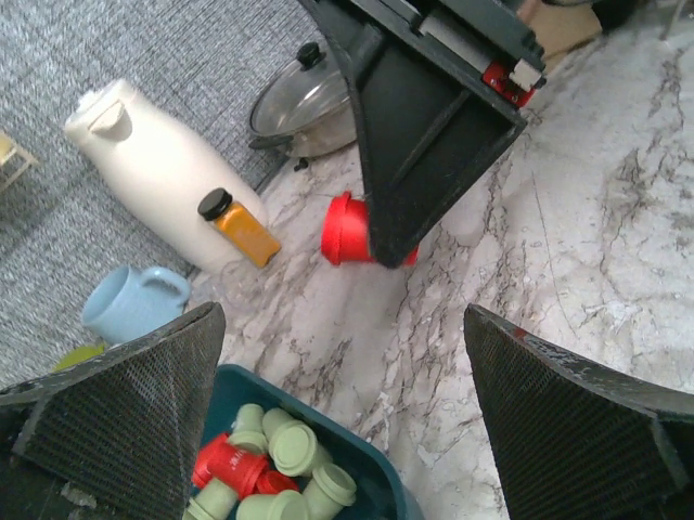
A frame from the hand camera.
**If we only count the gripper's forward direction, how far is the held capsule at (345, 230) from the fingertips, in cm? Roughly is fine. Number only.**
5

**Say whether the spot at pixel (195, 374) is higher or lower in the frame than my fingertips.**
lower

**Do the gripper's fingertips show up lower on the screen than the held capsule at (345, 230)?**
yes

